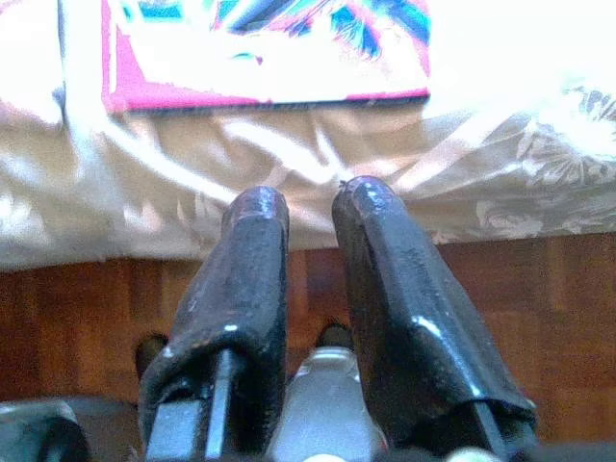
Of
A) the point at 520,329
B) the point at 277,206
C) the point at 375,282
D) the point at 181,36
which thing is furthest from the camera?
the point at 520,329

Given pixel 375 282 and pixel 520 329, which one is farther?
pixel 520 329

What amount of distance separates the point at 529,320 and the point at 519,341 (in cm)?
4.2

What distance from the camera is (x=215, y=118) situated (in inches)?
11.37

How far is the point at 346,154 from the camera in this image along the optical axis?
1.000 feet

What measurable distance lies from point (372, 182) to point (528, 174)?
0.284 metres

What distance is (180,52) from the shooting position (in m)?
0.279

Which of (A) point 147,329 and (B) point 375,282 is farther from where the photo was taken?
(A) point 147,329

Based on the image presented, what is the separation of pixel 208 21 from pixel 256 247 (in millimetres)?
266

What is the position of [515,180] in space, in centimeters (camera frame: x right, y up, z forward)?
(17.8, 3.9, 31.8)

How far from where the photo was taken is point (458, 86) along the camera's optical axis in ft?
0.939

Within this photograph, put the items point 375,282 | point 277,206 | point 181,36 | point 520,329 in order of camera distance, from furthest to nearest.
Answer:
point 520,329 → point 181,36 → point 277,206 → point 375,282

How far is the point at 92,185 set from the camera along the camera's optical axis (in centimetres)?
31.9

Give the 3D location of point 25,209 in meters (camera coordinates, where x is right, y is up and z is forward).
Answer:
(-0.239, 0.015, 0.330)

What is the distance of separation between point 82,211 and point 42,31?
0.142 metres

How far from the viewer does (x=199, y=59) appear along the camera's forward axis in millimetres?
279

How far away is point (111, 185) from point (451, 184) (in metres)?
0.285

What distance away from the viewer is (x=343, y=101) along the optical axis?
28.7cm

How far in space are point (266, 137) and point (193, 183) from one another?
0.074 meters

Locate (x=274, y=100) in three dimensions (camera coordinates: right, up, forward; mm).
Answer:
(-21, 93, 283)

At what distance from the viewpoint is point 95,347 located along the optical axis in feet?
2.461

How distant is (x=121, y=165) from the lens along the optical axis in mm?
307
